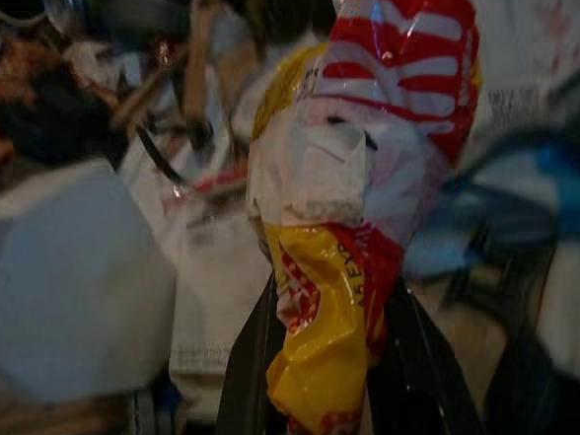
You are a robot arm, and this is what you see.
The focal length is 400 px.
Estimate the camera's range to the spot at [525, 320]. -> 16.0 centimetres
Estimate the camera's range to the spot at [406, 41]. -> 7.4 centimetres
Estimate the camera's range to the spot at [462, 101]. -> 7.8 centimetres
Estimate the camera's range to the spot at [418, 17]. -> 7.4 centimetres
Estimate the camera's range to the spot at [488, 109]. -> 18.4 centimetres
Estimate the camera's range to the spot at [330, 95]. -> 7.5 centimetres
